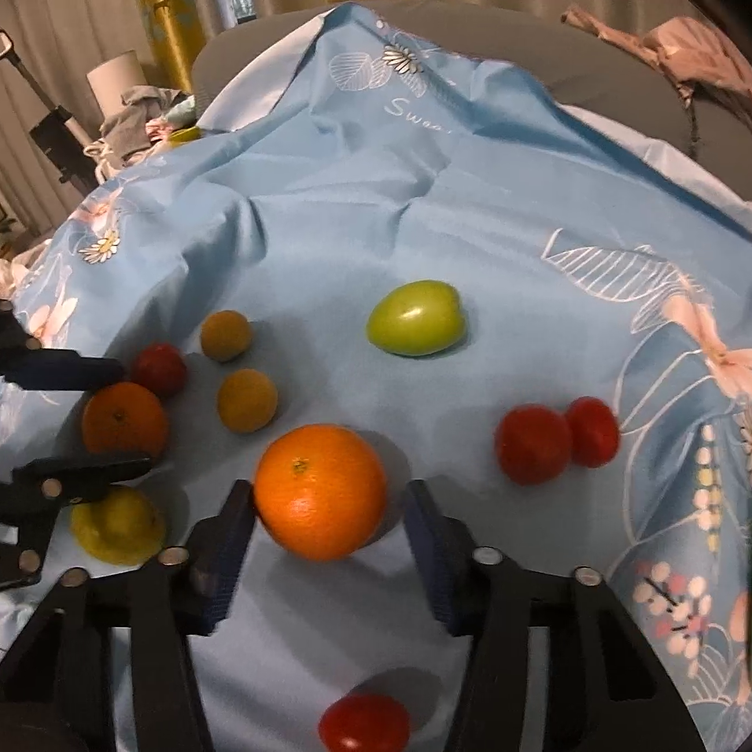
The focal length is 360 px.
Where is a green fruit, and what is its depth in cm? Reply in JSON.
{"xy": [416, 317], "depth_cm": 14.1}
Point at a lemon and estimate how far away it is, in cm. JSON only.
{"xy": [118, 525], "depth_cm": 11.0}
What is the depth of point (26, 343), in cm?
10.8
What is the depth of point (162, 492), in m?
0.14
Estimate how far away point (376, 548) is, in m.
0.12
